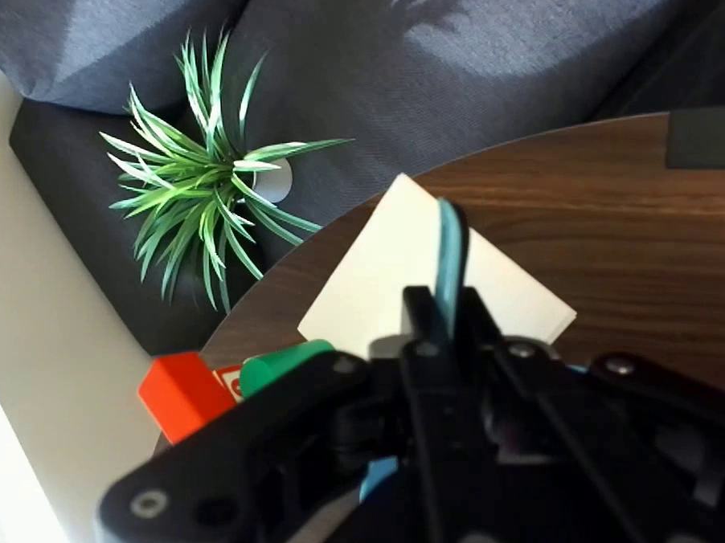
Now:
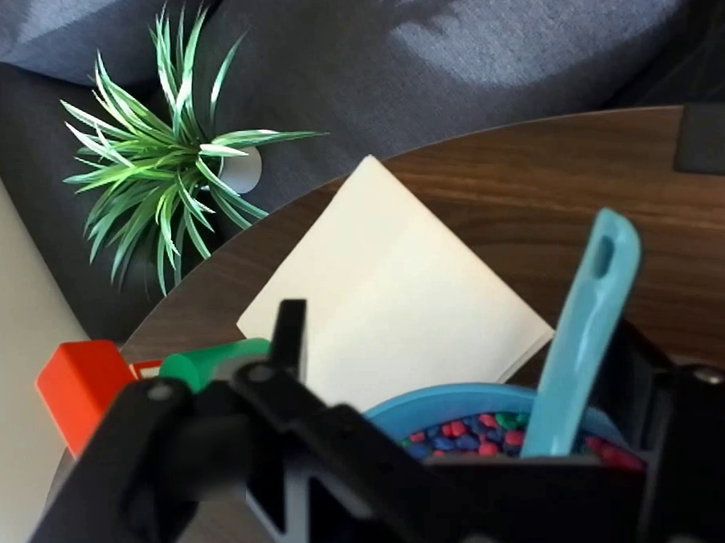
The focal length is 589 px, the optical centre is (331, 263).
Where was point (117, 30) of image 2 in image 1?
[144, 59]
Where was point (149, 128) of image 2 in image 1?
[184, 151]
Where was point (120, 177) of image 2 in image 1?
[163, 200]
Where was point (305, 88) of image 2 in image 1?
[327, 96]
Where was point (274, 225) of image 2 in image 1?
[322, 239]
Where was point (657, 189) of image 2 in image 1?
[653, 185]
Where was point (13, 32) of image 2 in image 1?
[50, 73]
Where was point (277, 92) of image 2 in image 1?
[300, 103]
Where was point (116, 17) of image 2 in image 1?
[143, 48]
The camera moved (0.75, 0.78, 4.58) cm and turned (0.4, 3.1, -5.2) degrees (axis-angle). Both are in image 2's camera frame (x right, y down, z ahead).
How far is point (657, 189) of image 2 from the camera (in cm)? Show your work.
Match in image 1: (653, 185)
Lens distortion: small
With the camera's turn undone = (653, 185) rotated by (-0.4, -3.1, 5.2) degrees = (618, 219)
Shift in x = 618 - 657 = -39 px
Pixels from centre = 618 - 331 = 287 px
Depth = (focal length * move right - pixels from centre * move ahead) / shift = (589 * 0.75 - 287 * 4.58) / (-39) = (441.75 - 1314.46) / (-39) = -872.71 / (-39) = 22.4 cm
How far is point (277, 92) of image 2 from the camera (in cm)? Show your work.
Match in image 1: (300, 103)
Lens distortion: small
With the camera's turn undone = (300, 103) rotated by (-0.4, -3.1, 5.2) degrees = (283, 103)
Shift in y = 103 - 92 = 11 px
Pixels from centre = 103 - 263 = -160 px
Depth = (focal length * move down - pixels from centre * move ahead) / shift = (589 * 0.78 - (-160) * 4.58) / 11 = (459.42 - (-732.8)) / 11 = 1192.22 / 11 = 108.4 cm
